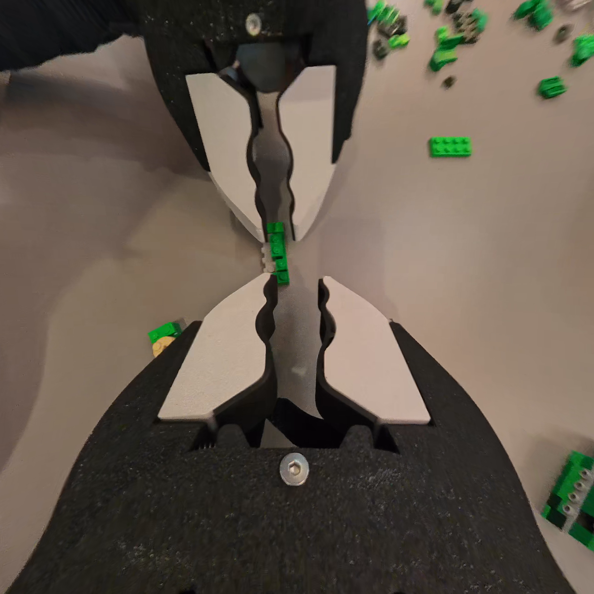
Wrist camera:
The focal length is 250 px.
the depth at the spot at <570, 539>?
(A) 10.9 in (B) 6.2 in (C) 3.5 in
B
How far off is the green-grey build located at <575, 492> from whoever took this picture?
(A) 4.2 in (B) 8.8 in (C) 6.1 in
C
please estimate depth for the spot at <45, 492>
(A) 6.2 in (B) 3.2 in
A
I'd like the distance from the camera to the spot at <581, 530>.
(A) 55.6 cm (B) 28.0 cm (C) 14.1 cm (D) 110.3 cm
C
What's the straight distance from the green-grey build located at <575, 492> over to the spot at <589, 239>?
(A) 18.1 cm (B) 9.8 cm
A
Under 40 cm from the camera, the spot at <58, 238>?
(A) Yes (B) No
A
